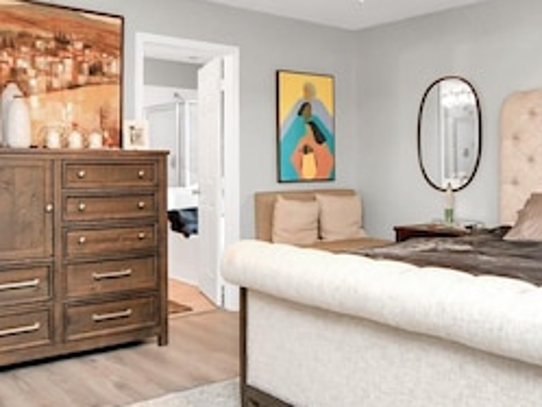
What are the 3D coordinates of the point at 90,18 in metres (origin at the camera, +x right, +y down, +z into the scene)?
(-1.16, -1.21, 4.11)

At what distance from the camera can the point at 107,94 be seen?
4.23m

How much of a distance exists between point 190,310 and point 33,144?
185 centimetres

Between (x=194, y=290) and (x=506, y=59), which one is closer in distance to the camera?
(x=506, y=59)

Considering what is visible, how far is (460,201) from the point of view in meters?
4.83

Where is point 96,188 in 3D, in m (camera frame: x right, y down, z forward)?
(-1.04, -0.10, 3.86)

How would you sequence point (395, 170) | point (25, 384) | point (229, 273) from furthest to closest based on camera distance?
point (395, 170) > point (25, 384) > point (229, 273)

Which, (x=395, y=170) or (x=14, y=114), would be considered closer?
(x=14, y=114)

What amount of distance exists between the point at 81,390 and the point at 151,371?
41 cm

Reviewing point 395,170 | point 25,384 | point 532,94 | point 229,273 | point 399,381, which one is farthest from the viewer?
point 395,170

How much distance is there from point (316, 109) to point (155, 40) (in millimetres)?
1576

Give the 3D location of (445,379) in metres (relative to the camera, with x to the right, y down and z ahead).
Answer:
(0.55, 0.55, 2.01)

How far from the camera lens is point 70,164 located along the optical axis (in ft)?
12.3

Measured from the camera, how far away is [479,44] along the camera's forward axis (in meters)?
4.59

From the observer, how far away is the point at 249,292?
2892 mm

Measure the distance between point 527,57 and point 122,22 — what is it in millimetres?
2777

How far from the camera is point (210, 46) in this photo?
4727 millimetres

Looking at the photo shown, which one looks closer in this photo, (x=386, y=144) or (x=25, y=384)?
(x=25, y=384)

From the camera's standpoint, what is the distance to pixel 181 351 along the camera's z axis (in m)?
3.98

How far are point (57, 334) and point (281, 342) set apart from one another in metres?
1.64

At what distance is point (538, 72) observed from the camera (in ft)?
13.9

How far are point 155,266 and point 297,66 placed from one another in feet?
7.05

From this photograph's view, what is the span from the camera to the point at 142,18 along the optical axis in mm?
4357
